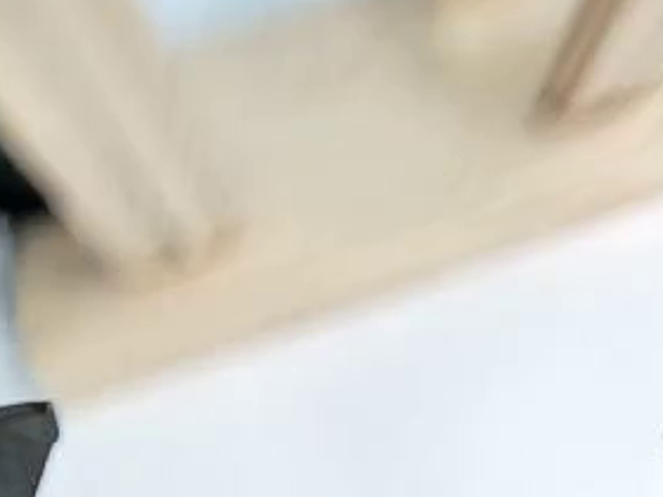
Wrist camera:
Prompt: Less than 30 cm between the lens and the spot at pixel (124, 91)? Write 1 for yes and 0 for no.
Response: 1

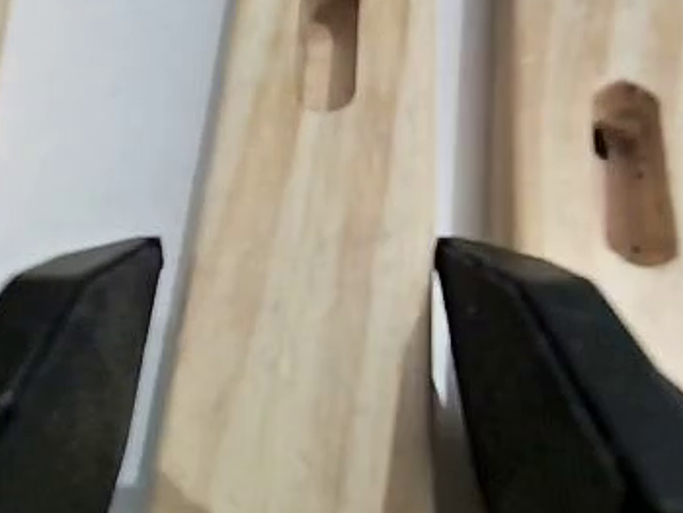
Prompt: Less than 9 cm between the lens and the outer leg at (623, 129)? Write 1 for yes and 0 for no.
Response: 0

